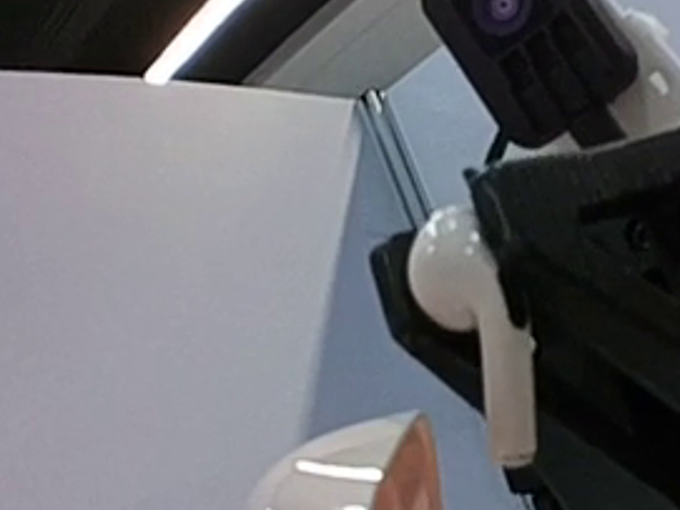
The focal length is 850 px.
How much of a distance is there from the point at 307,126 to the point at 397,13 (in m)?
1.938

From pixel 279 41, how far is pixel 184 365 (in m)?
2.526

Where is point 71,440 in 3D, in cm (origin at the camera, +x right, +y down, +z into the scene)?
(-23.0, 15.1, 69.1)

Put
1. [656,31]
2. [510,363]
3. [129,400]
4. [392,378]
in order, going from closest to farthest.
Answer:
[510,363] < [656,31] < [129,400] < [392,378]

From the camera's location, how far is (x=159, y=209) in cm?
85.4

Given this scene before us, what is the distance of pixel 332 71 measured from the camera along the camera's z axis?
3107 mm

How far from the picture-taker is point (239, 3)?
2.666 metres

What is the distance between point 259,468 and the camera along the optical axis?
801mm

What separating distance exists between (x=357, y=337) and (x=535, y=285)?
2.844ft

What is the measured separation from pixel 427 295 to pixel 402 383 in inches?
35.06

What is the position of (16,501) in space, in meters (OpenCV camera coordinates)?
(-0.264, 0.188, 0.636)

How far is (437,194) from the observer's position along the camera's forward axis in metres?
1.099

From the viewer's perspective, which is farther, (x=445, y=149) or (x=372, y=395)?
(x=445, y=149)

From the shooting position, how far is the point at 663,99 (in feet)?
0.625

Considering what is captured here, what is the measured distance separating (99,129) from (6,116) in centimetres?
10.1

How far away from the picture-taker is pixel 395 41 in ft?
9.446

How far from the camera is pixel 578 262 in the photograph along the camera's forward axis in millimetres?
106

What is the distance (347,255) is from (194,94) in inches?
10.18

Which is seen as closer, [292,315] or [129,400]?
[129,400]

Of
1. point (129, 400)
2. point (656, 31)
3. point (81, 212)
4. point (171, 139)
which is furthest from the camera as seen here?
point (171, 139)

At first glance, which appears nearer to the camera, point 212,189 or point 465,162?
point 212,189

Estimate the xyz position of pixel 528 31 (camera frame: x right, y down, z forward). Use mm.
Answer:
(42, -52, 191)

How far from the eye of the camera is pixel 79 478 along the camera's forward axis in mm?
681
